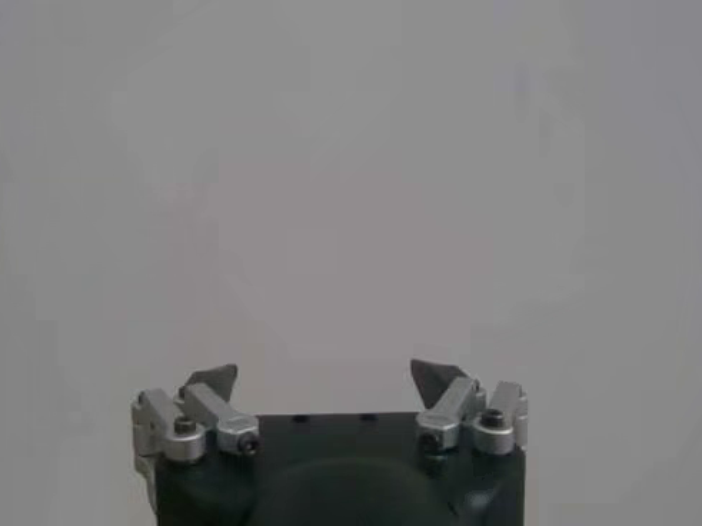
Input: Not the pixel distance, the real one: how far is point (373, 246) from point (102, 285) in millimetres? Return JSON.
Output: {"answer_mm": 271}
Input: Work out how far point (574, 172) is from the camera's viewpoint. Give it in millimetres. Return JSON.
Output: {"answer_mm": 466}
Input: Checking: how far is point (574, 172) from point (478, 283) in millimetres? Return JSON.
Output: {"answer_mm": 141}
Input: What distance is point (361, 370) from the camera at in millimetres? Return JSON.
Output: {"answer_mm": 447}
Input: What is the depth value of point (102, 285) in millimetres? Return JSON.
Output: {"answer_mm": 448}
